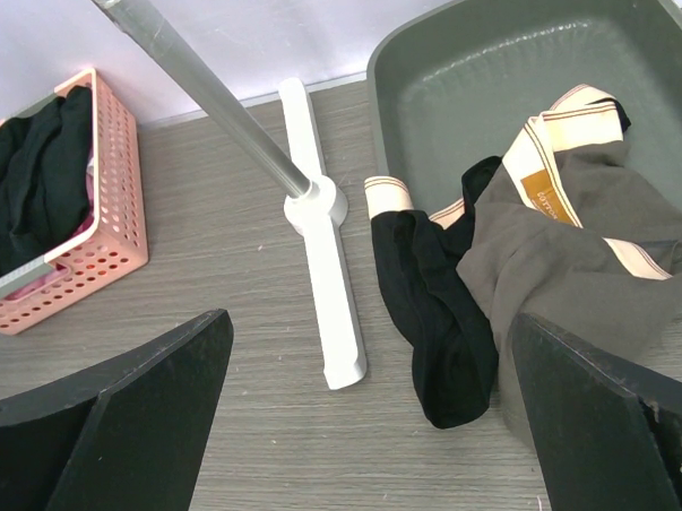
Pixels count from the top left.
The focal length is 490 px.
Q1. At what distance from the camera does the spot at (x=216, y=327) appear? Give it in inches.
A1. Approximately 5.5 inches.

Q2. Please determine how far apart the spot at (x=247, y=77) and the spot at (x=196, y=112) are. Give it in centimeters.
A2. Approximately 9.1 centimeters.

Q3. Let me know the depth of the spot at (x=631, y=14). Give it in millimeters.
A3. Approximately 423 millimeters.

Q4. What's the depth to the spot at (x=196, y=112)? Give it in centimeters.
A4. Approximately 67.1 centimeters.

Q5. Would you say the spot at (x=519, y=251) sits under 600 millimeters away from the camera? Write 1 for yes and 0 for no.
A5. 1

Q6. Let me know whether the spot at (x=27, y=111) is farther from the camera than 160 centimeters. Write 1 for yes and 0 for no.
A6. 0

